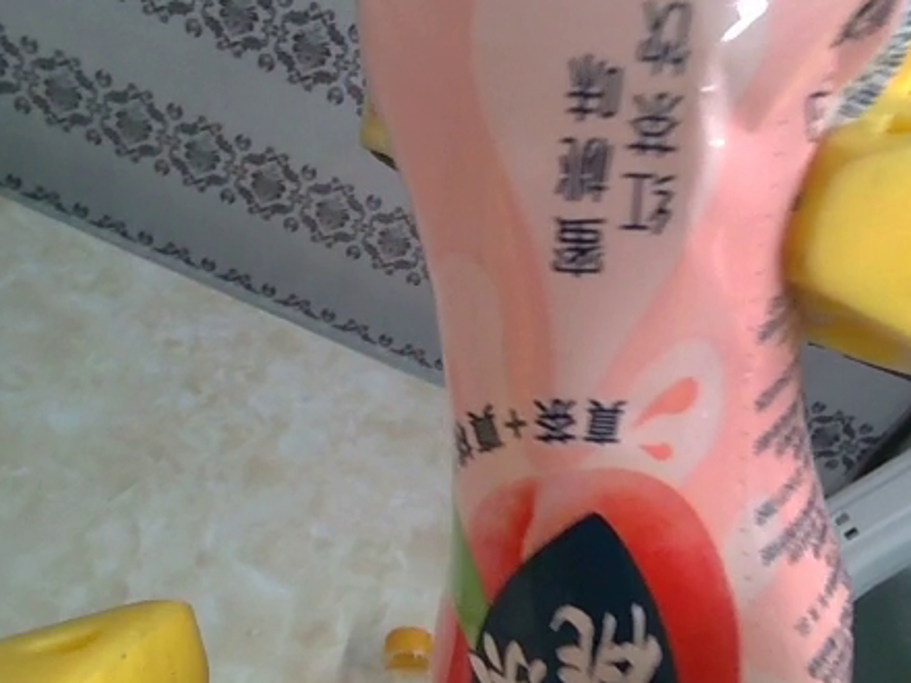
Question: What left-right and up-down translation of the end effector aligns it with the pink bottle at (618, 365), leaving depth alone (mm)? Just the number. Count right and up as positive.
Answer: 5, 35

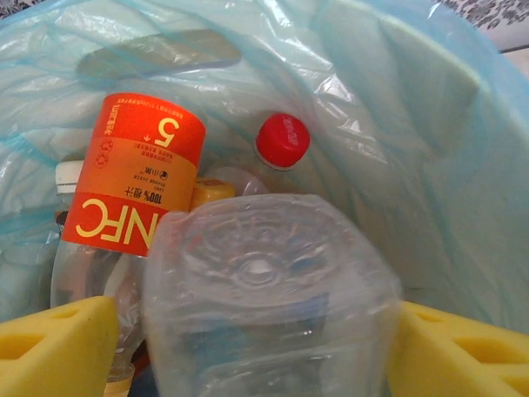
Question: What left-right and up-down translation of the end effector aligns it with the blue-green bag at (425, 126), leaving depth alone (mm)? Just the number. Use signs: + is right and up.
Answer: 71, 35

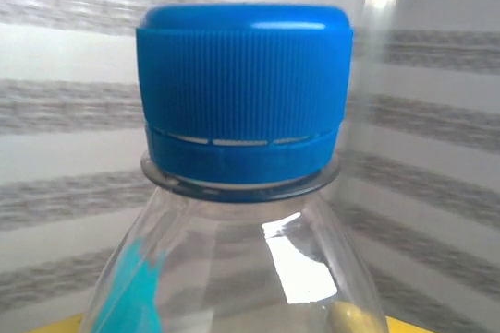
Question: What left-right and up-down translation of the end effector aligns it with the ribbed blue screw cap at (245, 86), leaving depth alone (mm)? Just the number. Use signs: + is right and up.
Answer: 2, 60

